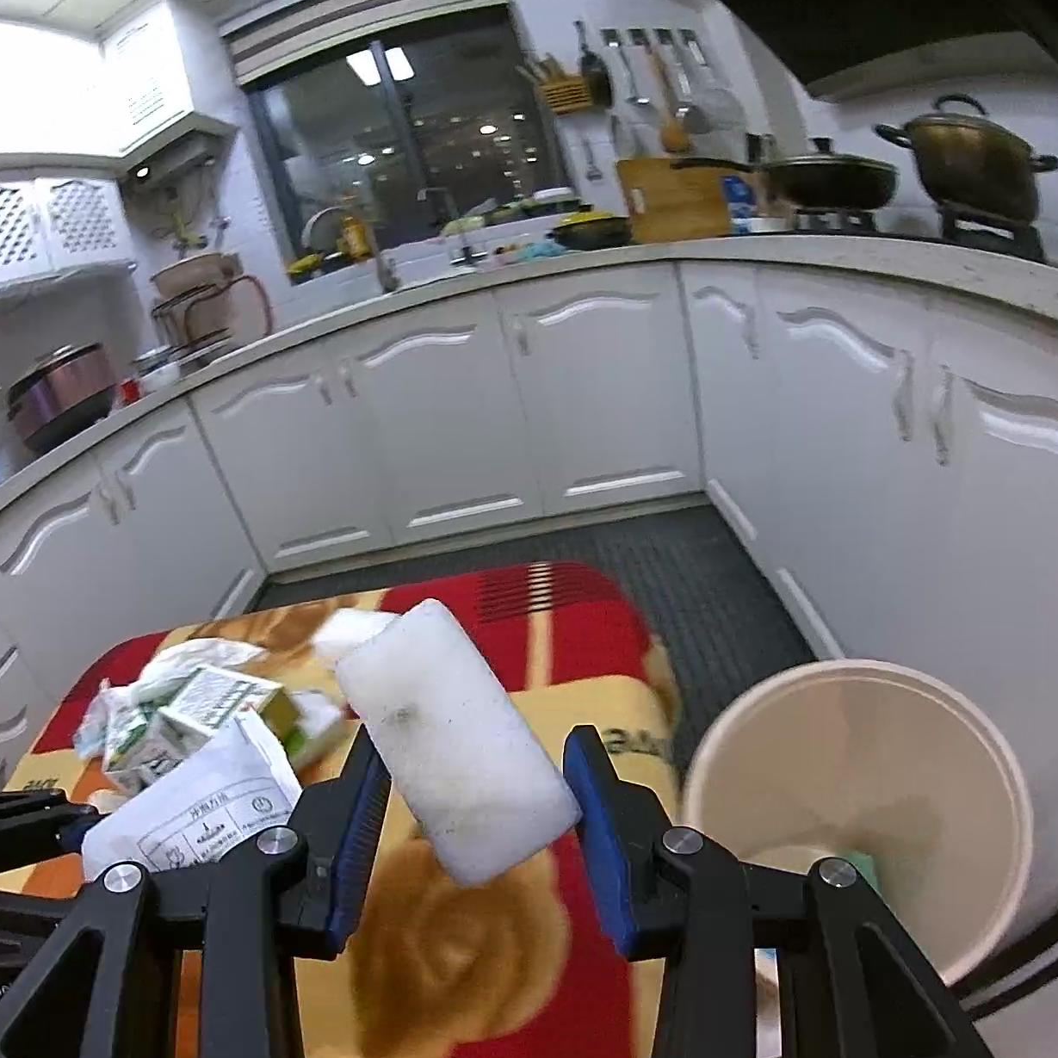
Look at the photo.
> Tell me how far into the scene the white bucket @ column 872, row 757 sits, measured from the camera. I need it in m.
0.346
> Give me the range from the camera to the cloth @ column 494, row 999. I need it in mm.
176
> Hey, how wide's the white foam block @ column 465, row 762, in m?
0.028
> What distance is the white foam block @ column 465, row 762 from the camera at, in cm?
9.8
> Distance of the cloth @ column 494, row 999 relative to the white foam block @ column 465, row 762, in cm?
15.4
